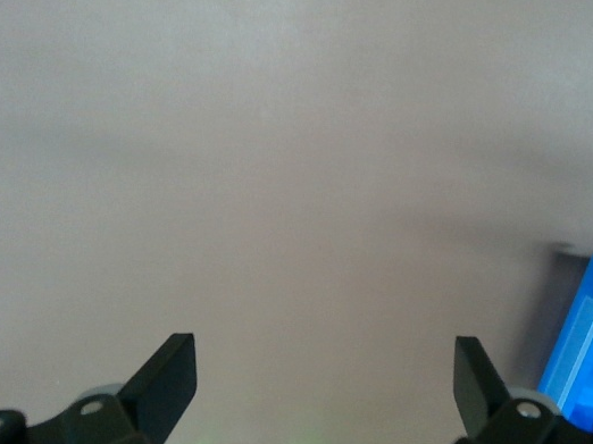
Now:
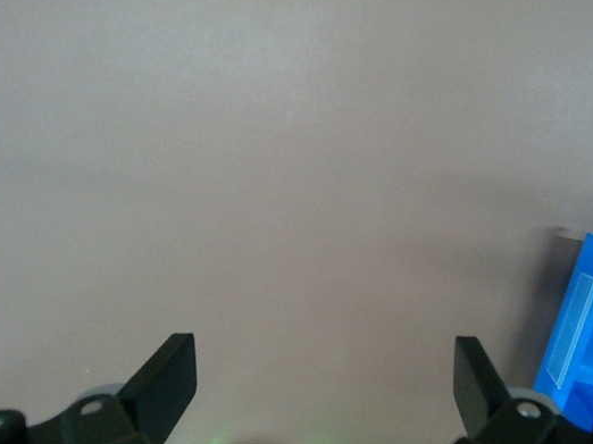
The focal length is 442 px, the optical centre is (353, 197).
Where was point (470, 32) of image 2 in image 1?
[469, 24]
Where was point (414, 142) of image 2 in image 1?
[403, 149]
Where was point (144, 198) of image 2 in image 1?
[110, 206]
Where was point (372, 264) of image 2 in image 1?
[357, 279]
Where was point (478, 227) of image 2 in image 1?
[474, 242]
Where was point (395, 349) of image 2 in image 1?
[383, 366]
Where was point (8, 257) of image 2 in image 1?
out of view
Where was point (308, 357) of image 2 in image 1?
[290, 373]
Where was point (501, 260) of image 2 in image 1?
[498, 277]
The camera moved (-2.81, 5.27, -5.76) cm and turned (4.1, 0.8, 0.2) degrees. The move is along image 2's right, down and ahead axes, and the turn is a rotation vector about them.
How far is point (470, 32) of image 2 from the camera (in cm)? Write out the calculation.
Same point in image 1: (469, 24)
Lens distortion: small
Without the rotation = (469, 24) rotated by (-4.1, -0.8, -0.2) degrees = (459, 60)
Parallax in y = 60 - 32 = 28 px
Pixels from centre = 60 - 197 = -137 px
Depth = (focal length * move down - pixels from centre * move ahead) / parallax = (442 * 5.27 - (-137) * (-5.76)) / 28 = (2329.34 - 789.12) / 28 = 1540.22 / 28 = 55.0 cm
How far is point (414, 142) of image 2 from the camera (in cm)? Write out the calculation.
Same point in image 1: (403, 149)
Lens distortion: small
Without the rotation = (403, 149) rotated by (-4.1, -0.8, -0.2) degrees = (396, 181)
Parallax in y = 181 - 142 = 39 px
Pixels from centre = 181 - 197 = -16 px
Depth = (focal length * move down - pixels from centre * move ahead) / parallax = (442 * 5.27 - (-16) * (-5.76)) / 39 = (2329.34 - 92.16) / 39 = 2237.18 / 39 = 57.4 cm
